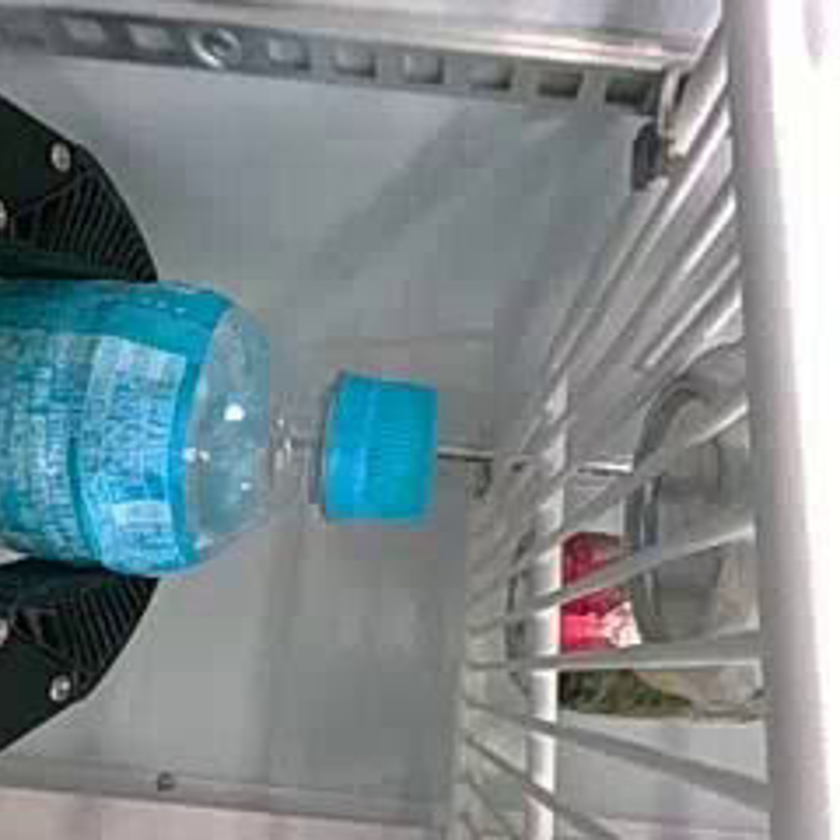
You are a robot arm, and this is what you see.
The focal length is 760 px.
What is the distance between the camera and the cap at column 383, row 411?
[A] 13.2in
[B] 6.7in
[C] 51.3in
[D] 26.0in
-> B
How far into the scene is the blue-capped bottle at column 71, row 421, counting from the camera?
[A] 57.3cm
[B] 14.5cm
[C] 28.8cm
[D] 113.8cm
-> B
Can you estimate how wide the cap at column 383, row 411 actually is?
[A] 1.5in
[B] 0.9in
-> B
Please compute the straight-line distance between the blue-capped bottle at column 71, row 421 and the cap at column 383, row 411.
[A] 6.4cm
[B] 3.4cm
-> A
